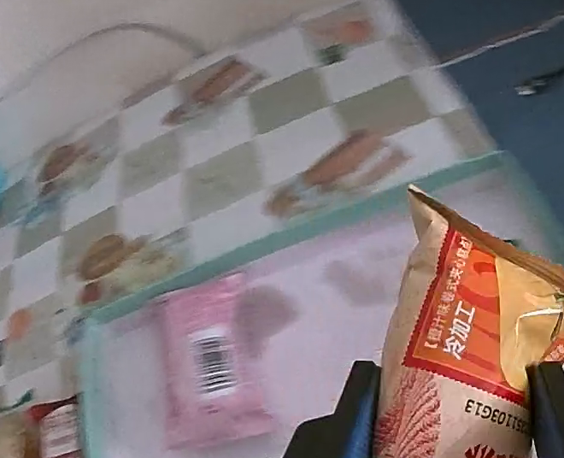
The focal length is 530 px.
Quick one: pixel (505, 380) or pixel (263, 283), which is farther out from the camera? Pixel (263, 283).
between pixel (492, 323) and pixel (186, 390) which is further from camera Pixel (186, 390).
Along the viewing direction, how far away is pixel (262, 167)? 39.6 centimeters.
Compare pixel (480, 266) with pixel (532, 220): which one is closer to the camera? Pixel (480, 266).
